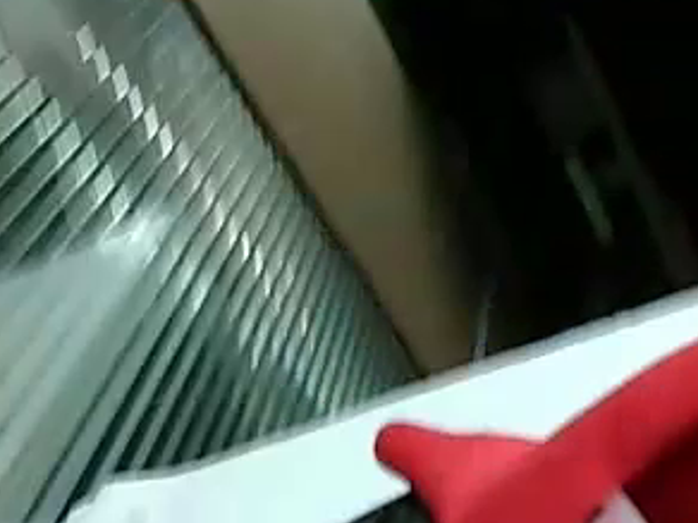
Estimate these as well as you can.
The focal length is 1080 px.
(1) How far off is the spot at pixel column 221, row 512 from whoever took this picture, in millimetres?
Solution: Depth: 628 millimetres.
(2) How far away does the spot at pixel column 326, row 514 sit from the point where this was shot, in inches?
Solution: The spot at pixel column 326, row 514 sits about 22.8 inches away.
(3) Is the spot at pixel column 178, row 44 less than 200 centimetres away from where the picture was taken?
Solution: yes
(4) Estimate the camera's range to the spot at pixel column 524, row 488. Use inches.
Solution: It's 4.7 inches away.
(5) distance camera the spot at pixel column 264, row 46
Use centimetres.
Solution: Looks like 143.1 centimetres.
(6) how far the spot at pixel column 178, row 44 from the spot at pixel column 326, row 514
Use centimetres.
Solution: Around 81.7 centimetres, point to point.
